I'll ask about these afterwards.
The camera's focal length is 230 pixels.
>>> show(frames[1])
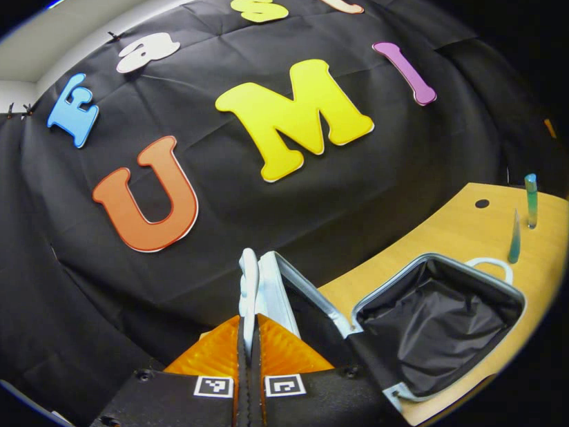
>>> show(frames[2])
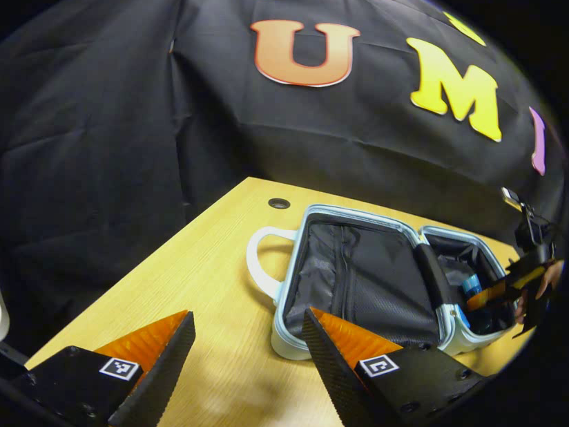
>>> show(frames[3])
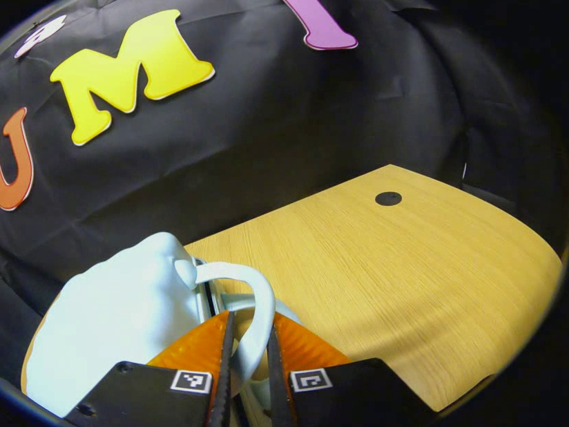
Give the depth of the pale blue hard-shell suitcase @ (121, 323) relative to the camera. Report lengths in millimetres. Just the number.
100

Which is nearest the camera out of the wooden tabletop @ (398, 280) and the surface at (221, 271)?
surface at (221, 271)

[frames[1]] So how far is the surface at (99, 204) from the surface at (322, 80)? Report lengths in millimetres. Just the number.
750

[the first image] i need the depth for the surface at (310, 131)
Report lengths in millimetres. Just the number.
507

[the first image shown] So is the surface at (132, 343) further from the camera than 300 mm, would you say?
Yes

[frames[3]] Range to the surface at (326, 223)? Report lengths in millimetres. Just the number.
390

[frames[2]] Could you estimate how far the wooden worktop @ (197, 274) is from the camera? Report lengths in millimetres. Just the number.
294

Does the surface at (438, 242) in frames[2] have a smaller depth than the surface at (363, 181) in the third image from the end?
Yes

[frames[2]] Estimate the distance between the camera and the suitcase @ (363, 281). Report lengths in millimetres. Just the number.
279

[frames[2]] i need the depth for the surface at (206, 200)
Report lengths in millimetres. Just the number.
713

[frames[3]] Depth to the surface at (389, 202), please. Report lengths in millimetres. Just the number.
383

